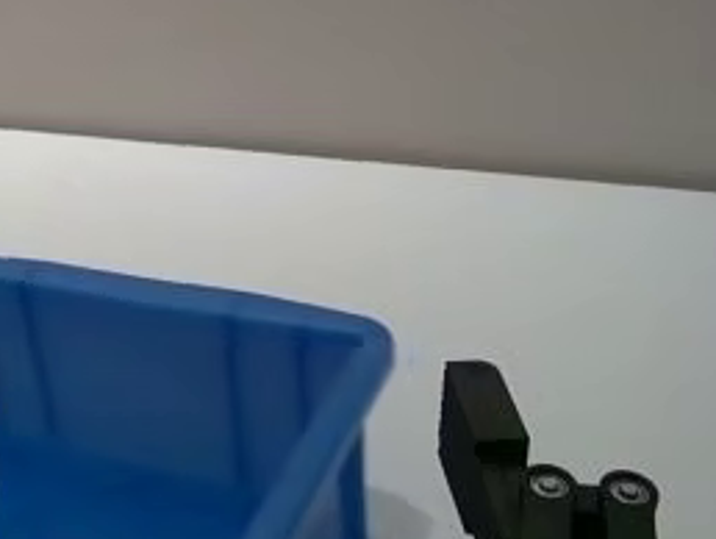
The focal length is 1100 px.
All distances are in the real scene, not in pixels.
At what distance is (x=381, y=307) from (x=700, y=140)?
18.6 centimetres

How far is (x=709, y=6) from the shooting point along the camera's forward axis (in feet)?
1.677

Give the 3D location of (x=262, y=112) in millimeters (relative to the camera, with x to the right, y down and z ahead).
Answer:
(-53, -87, 602)

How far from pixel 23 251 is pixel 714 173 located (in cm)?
33.3

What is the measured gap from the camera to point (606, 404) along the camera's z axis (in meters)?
0.414

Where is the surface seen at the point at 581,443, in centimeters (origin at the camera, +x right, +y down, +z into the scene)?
(7.4, 5.7, 39.6)

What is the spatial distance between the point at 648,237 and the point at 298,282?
156 millimetres

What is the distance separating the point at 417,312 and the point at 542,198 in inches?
4.48

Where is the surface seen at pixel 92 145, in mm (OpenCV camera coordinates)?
(-153, -71, 617)

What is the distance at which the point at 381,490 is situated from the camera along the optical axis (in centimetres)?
37.6

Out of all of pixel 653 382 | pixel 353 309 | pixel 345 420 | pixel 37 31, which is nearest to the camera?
pixel 345 420

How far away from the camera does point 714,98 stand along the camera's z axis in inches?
20.95

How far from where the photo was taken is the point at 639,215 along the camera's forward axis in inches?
20.81

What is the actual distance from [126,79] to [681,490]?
1.239 ft

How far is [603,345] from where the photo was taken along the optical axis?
0.443m

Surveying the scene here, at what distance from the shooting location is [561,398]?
41.7 centimetres

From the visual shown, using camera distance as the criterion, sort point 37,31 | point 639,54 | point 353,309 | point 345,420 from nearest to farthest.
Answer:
1. point 345,420
2. point 353,309
3. point 639,54
4. point 37,31

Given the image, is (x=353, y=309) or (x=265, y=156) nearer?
(x=353, y=309)

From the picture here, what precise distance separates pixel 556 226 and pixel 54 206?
0.818 ft

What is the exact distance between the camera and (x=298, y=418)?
1.132ft

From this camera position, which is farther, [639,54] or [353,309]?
[639,54]

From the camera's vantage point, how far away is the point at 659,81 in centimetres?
53.5

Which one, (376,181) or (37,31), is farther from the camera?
(37,31)
